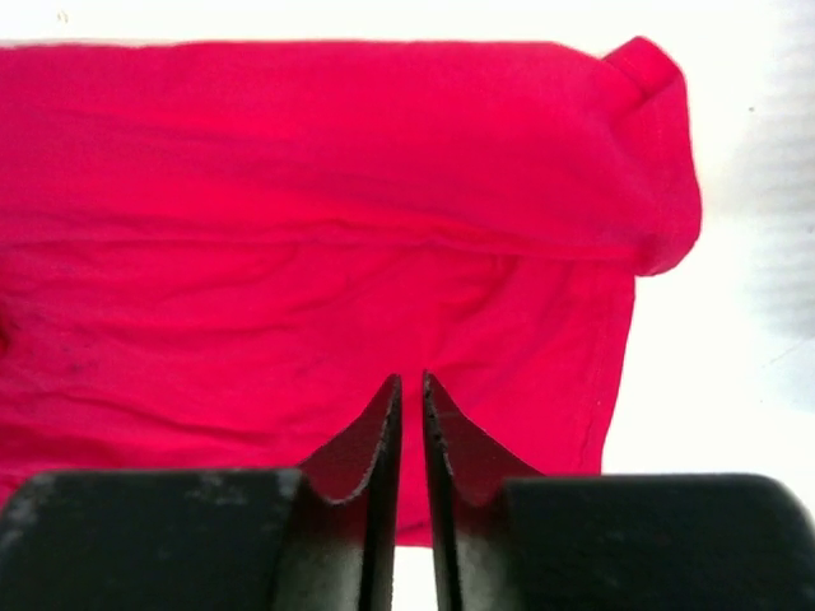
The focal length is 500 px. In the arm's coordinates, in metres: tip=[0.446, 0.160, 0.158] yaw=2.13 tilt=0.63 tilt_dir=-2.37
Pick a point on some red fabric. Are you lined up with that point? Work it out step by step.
Red fabric: pixel (250, 229)
Spot straight below the gripper: (453, 281)
Offset right in the image ≈ -0.118 m
Offset up in the image ≈ 0.028 m
Image right, in the arm's axes = (cos(yaw), sin(yaw)) = (cos(2.13), sin(2.13)) = (-0.531, 0.848)
Image up, in the arm's axes = (-sin(yaw), cos(yaw)) = (-0.848, -0.531)
Move = offset right × image right + offset up × image up = -0.118 × (-0.531, 0.848) + 0.028 × (-0.848, -0.531) = (0.039, -0.115) m
Goal = tip + move = (0.446, 0.160) + (0.039, -0.115) = (0.485, 0.045) m
Length of the move = √(0.039² + (-0.115)²) = 0.121 m
Lined up (within 0.02 m)? 0.121 ≥ 0.02, so no
